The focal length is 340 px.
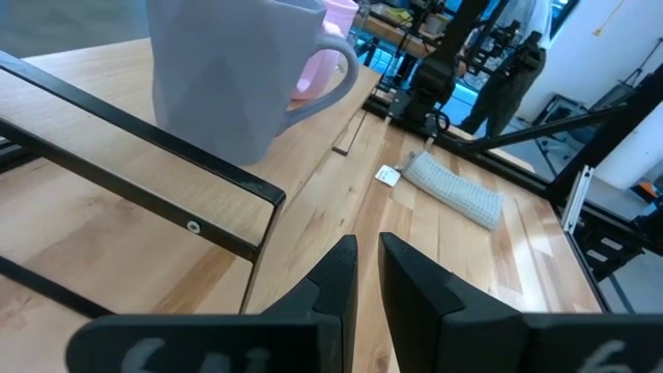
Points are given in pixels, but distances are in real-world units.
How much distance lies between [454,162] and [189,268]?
0.628 meters

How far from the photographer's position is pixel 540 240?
2.045 feet

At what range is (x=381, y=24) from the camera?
2.012 metres

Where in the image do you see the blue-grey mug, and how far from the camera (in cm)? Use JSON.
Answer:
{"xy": [239, 73], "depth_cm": 16.7}

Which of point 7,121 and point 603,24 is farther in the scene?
point 603,24

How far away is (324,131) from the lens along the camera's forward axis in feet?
0.984

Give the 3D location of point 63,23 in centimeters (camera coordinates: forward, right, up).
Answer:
(234.9, -191.9, 117.9)

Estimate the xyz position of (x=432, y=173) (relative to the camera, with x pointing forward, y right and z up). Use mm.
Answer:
(628, 183, 31)

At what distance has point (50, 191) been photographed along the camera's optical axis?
32.3 centimetres

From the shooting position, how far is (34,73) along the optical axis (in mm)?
158

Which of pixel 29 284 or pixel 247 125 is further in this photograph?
pixel 29 284

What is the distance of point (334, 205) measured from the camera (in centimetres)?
48.1

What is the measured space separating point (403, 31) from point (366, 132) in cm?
156.7

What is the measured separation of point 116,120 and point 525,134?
80.0 cm

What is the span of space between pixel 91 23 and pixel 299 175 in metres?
3.156

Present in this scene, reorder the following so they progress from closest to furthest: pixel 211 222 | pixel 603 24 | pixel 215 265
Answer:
pixel 211 222, pixel 215 265, pixel 603 24

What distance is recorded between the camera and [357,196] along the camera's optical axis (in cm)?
52.2

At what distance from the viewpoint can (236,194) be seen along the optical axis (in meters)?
0.197
